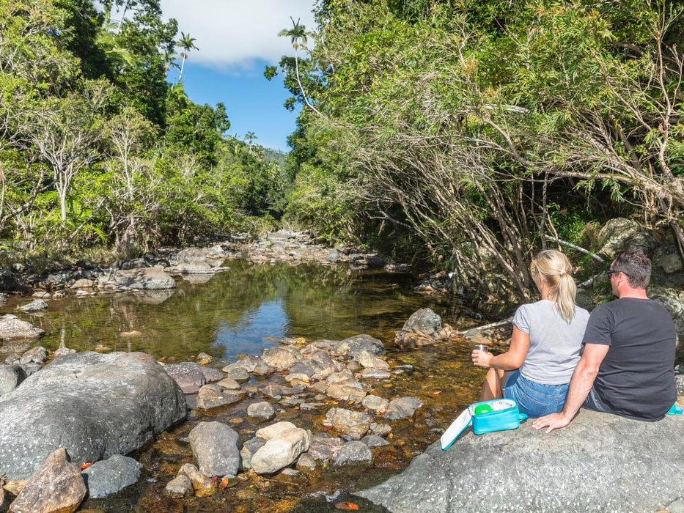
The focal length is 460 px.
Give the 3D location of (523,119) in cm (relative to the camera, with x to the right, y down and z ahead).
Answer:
(301, -226, 773)

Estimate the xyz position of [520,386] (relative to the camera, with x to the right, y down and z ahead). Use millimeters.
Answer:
(1655, 1210, 4343)

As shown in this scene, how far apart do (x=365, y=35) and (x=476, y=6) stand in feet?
9.82

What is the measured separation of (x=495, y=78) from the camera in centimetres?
906

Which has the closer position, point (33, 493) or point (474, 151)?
point (33, 493)

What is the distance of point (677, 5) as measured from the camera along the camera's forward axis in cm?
731

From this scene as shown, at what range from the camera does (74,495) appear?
4.35 m

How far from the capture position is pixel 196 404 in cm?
701

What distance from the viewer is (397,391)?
25.2ft

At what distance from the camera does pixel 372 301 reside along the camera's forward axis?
16.4m

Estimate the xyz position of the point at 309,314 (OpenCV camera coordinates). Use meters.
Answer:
(-1.05, 1.83, 14.73)

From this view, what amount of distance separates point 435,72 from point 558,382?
569cm

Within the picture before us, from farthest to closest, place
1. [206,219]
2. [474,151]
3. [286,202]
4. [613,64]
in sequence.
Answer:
[286,202] > [206,219] > [474,151] > [613,64]

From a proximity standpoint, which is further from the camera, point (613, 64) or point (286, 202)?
point (286, 202)

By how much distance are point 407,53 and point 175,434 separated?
319 inches

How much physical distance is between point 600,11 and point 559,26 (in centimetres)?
163

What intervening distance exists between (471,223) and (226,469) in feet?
30.5

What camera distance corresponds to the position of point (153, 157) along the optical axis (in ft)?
87.6

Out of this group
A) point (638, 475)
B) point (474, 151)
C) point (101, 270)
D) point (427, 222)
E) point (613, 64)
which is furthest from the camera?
point (101, 270)

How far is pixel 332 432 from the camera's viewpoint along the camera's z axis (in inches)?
242

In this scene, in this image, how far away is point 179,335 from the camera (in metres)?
11.7

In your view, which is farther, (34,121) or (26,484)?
(34,121)

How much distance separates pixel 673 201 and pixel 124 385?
848 cm
